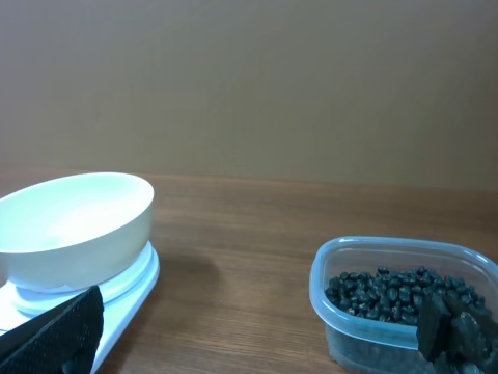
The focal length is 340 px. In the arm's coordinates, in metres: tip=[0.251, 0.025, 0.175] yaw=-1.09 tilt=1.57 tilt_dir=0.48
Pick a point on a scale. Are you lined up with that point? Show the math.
Scale: pixel (15, 304)
Spot straight below the gripper: below the image
Gap right in the image ≈ -0.246 m
Gap up in the image ≈ 0.172 m
Image right, in the arm's axes = (cos(yaw), sin(yaw)) = (cos(-1.09), sin(-1.09)) = (0.462, -0.887)
Image up, in the arm's axes = (-sin(yaw), cos(yaw)) = (0.887, 0.462)
Move = gap right · image right + gap up · image up = -0.246 · (0.462, -0.887) + 0.172 · (0.887, 0.462) = (0.039, 0.298) m
Goal = tip + move = (0.251, 0.025) + (0.039, 0.298) = (0.290, 0.323) m
Distance to move = √(0.039² + 0.298²) = 0.301 m
Lined up (within 0.02 m)? 0.301 ≥ 0.02, so no
